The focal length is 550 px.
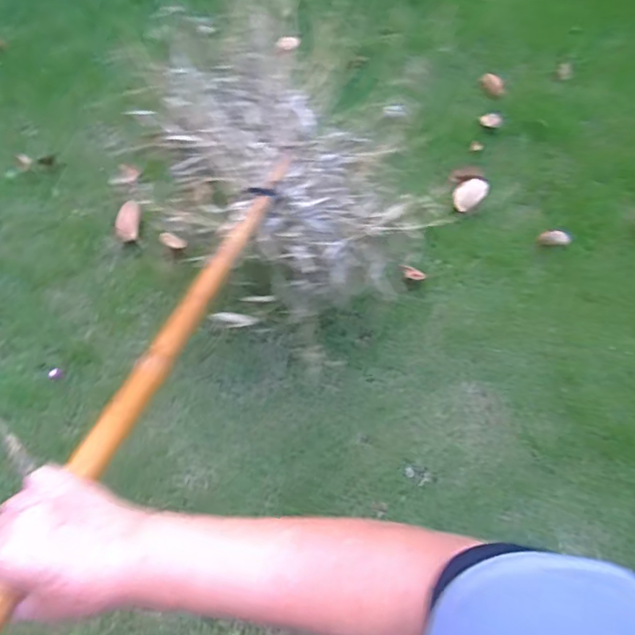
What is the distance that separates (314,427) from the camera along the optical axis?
4.196 ft

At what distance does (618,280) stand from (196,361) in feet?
3.477

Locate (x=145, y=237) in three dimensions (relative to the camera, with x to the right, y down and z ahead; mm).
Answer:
(-458, -212, 1413)

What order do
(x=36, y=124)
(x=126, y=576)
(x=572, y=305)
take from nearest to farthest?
(x=126, y=576) < (x=572, y=305) < (x=36, y=124)

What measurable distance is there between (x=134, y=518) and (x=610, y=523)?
3.812ft

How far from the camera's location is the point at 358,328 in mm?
1360

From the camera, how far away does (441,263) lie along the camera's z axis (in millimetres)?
1435

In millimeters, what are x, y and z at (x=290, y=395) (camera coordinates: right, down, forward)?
(-68, 186, 1310)

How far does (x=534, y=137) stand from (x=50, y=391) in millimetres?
1468

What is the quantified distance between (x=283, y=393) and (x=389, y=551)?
38.87 inches

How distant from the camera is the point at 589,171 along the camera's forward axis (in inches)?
59.36

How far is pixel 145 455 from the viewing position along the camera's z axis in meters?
1.256

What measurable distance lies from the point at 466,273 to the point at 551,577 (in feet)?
4.114

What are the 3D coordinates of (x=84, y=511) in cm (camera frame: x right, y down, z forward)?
(-15.1, 12.6, 34.8)

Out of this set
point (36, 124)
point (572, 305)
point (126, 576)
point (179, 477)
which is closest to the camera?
point (126, 576)

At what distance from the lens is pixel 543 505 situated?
123.8cm

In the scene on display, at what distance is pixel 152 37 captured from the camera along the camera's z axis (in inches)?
40.74

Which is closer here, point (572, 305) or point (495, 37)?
point (572, 305)

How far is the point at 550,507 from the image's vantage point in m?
1.237

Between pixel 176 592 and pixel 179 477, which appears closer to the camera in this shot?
pixel 176 592

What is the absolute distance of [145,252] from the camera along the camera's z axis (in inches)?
55.37

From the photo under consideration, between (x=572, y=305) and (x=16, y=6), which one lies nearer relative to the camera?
(x=572, y=305)

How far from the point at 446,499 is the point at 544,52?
138.2 centimetres
